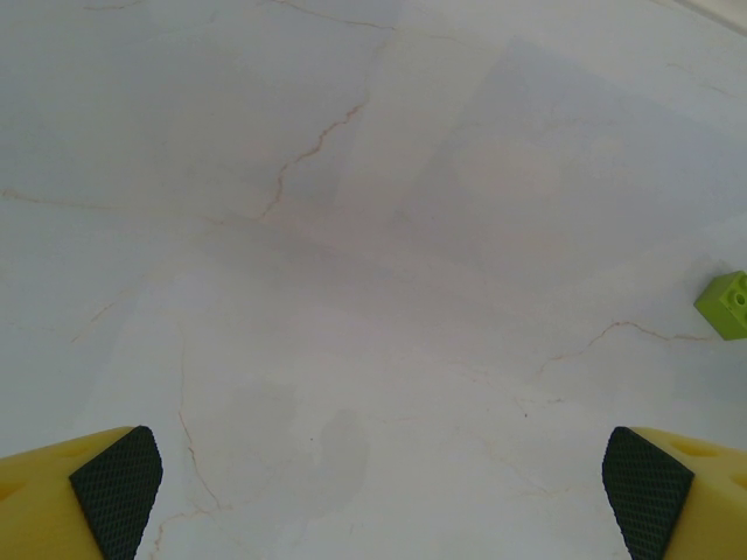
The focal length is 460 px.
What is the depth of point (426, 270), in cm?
26.1
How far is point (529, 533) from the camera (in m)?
0.236
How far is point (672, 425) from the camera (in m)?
0.272
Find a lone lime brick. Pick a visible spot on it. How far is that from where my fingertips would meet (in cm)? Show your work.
Where the fingertips would meet: pixel (381, 450), depth ≈ 9.4 cm
Lone lime brick: pixel (726, 306), depth ≈ 28.4 cm
Ahead = object depth − fingertip depth = 28.4 − 9.4 = 19.0 cm
Right of the fingertips ≈ 21.9 cm
Down from the fingertips ≈ -1.8 cm
Straight-line distance = √(ahead² + right² + down²) = √(19.0² + 21.9² + (-1.8)²) = 29.0 cm
